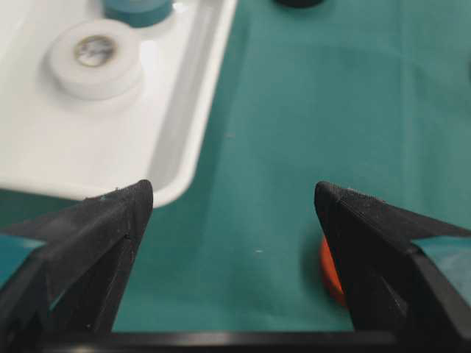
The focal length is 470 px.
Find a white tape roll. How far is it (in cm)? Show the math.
Position in the image: (93, 58)
Opposite edges: (49, 62), (138, 57)
Apparent span = √((138 - 49)² + (62 - 57)²) = 89 px
Physical span ≈ 7.4 cm
Distance from the camera = focal length × physical span / apparent span = 470 × 7.4 / 89 = 39.1 cm
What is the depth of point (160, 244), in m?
0.337
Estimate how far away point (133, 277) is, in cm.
32.5
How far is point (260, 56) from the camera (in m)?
0.431
